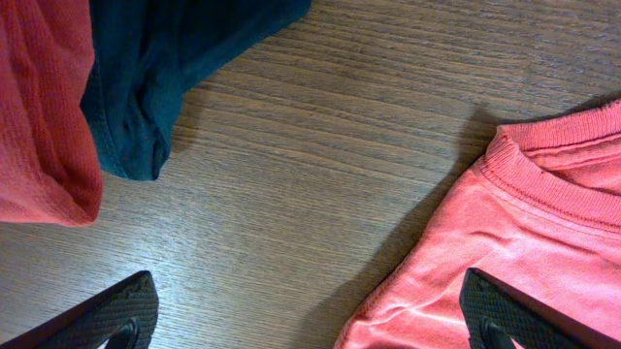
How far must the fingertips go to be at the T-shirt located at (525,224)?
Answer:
About 11.6 centimeters from the T-shirt located at (525,224).
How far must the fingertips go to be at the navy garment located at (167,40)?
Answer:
About 10.4 centimeters from the navy garment located at (167,40).
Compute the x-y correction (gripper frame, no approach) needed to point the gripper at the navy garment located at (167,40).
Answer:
In the gripper's frame, pointing the fingers straight at the navy garment located at (167,40) calls for a shift of 5.5 centimeters to the left and 6.6 centimeters up.
